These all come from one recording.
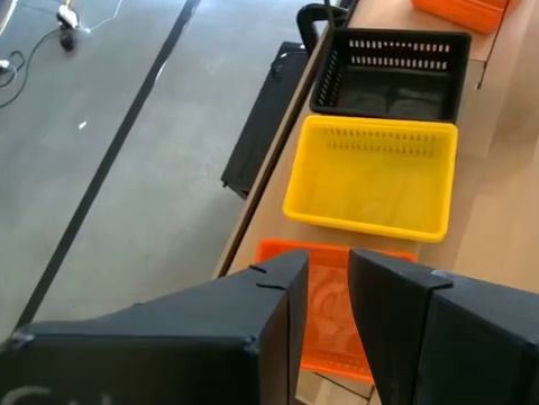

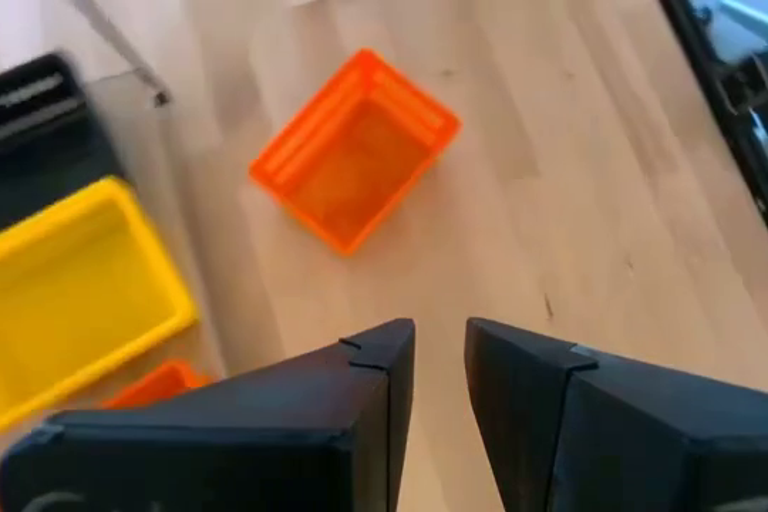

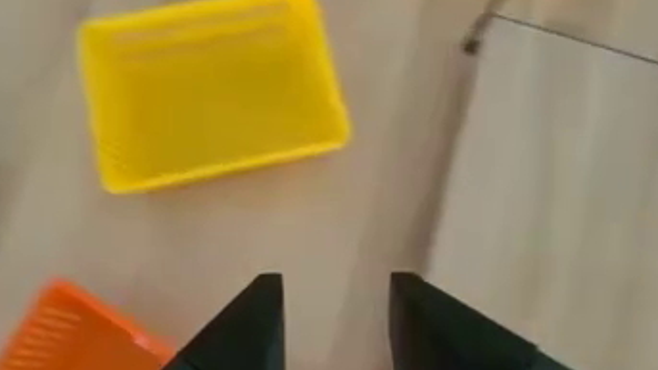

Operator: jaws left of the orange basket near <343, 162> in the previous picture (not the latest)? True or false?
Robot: False.
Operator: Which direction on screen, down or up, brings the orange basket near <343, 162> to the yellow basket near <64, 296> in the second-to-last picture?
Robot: down
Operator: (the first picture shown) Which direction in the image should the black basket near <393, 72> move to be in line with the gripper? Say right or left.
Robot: left
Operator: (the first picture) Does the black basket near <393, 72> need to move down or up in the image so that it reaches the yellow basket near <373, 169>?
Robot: down
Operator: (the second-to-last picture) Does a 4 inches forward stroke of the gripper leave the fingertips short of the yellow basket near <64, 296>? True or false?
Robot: True.
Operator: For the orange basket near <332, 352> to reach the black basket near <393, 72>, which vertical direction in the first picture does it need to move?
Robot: up
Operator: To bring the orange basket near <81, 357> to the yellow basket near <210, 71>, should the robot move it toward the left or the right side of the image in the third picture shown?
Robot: right
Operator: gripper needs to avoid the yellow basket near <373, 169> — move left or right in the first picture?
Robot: left
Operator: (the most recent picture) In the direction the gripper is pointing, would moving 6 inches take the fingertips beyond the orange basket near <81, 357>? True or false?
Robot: False.
